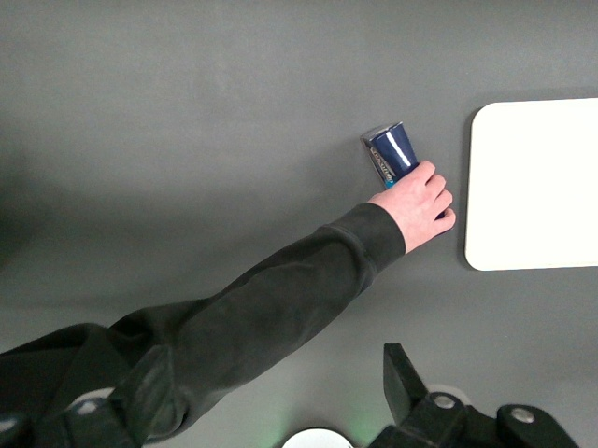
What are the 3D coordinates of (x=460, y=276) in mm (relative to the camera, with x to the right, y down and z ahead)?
(252, 76, 574)

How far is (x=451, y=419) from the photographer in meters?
0.095

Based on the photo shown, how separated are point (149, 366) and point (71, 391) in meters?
0.081

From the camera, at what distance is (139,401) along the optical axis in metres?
0.120

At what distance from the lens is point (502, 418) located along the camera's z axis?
95 mm

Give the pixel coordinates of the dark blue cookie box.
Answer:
(390, 154)

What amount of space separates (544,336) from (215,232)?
576mm

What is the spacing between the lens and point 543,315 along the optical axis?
60.3cm

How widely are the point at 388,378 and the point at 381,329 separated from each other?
1.576 ft

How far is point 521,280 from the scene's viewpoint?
582 millimetres

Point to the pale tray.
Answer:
(537, 187)

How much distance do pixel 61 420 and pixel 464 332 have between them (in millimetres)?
623

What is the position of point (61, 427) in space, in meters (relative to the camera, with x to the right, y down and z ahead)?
(-0.066, 0.055, 0.099)

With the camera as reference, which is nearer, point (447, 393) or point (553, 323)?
point (447, 393)

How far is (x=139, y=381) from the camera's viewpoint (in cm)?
12.2

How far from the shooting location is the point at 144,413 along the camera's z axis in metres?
0.123

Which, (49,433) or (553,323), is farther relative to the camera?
(553,323)

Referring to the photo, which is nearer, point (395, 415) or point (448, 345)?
point (395, 415)

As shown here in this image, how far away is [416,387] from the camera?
0.371 ft
